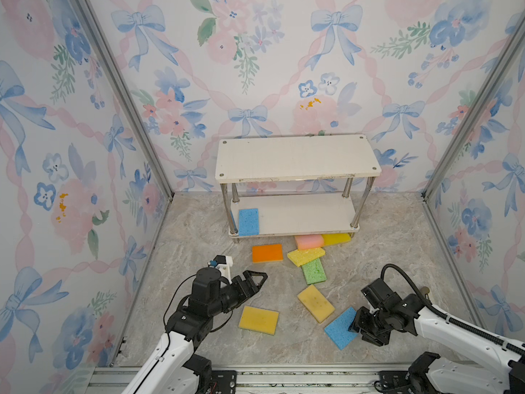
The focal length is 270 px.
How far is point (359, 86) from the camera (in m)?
0.906
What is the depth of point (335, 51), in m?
0.825
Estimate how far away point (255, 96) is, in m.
0.932
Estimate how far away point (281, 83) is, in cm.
90.6
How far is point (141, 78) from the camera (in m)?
0.879
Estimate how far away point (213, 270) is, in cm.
64.5
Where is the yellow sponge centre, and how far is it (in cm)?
(315, 302), 89.3 cm
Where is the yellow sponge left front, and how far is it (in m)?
(265, 321), 0.856 m
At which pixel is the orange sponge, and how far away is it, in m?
(263, 253), 1.029 m
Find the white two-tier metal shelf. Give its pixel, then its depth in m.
(320, 156), 0.856 m
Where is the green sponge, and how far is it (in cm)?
(313, 271), 96.7 cm
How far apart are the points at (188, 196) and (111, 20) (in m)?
0.654
